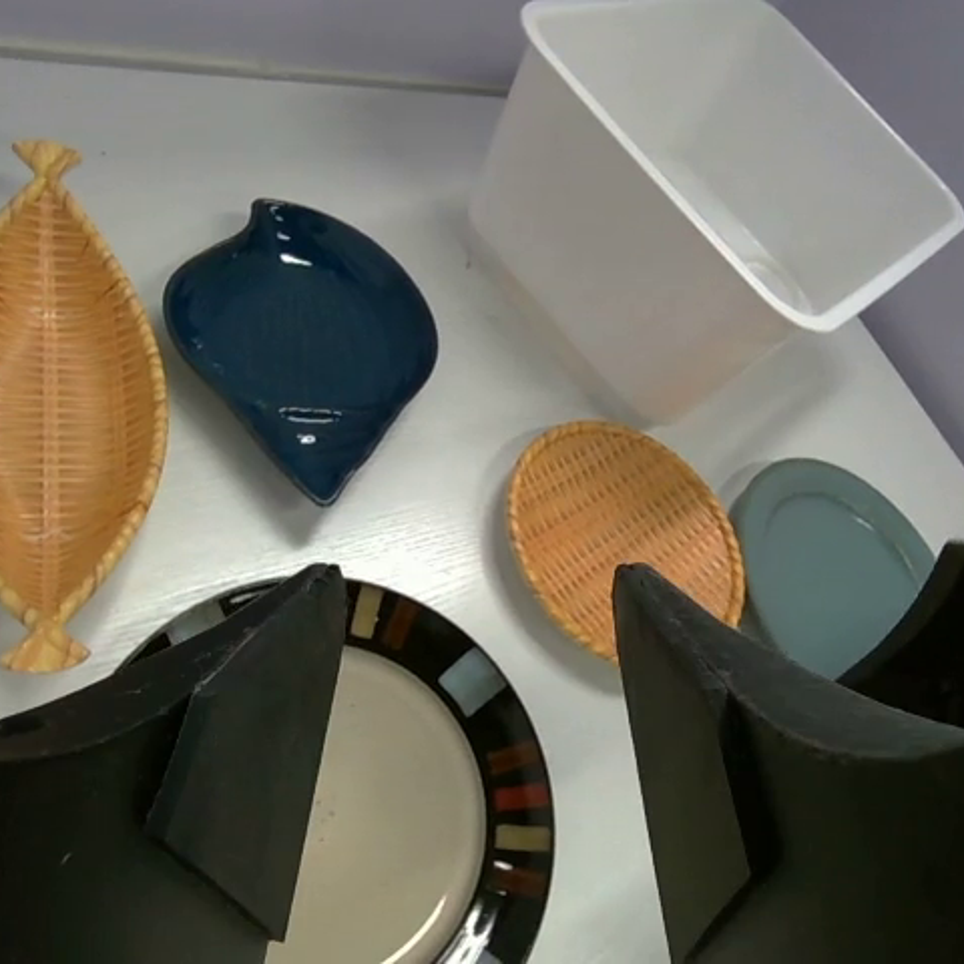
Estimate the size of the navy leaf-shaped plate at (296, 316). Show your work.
Actual size ≈ 15.1 cm
Edges: (229, 240), (390, 425)
Size in pixels = √((390 - 229)² + (425 - 240)²) = 245 px
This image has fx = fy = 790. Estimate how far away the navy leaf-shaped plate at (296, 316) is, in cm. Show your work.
Distance from the camera = focal length × actual size / size in pixels = 790 × 15.1 / 245 = 48.7 cm
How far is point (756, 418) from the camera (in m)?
0.655
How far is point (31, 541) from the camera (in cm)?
35.8
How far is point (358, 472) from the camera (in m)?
0.463
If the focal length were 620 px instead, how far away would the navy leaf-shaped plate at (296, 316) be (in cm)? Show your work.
Distance from the camera = focal length × actual size / size in pixels = 620 × 15.1 / 245 = 38.2 cm
